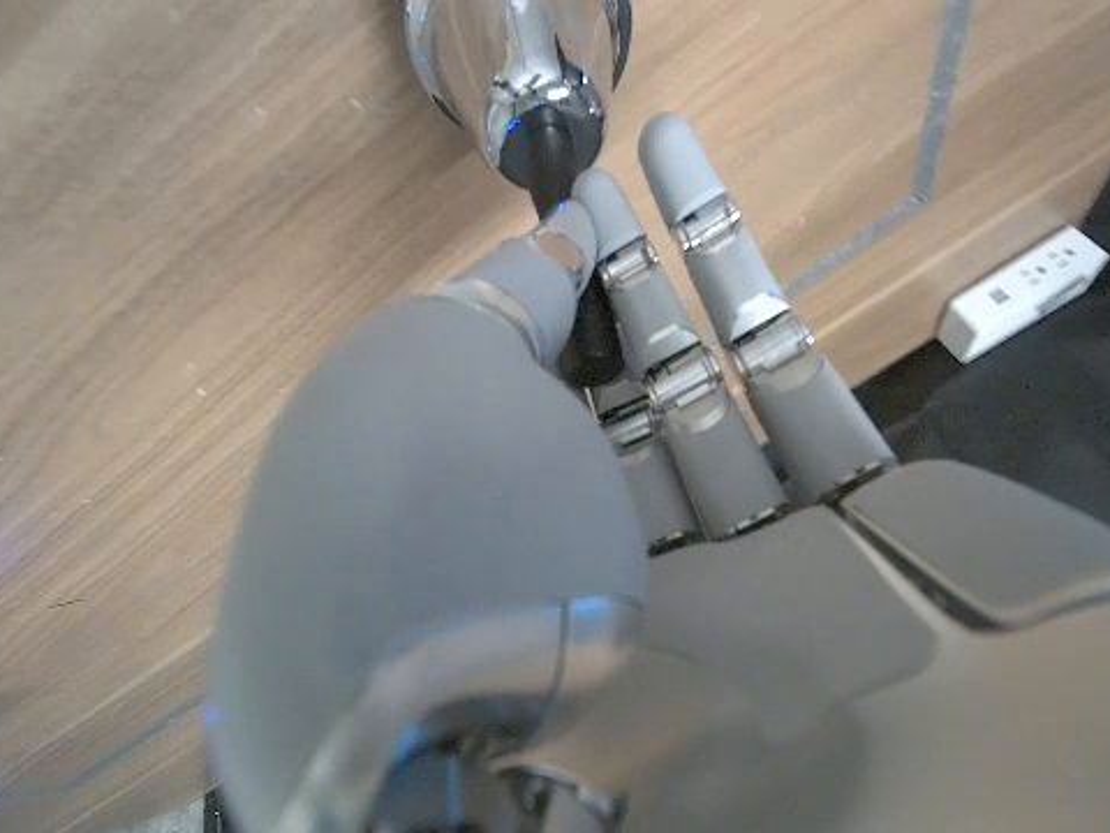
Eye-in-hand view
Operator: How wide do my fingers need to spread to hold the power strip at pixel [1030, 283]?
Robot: around 6.6cm
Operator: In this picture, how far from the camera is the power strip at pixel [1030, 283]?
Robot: around 53.8cm
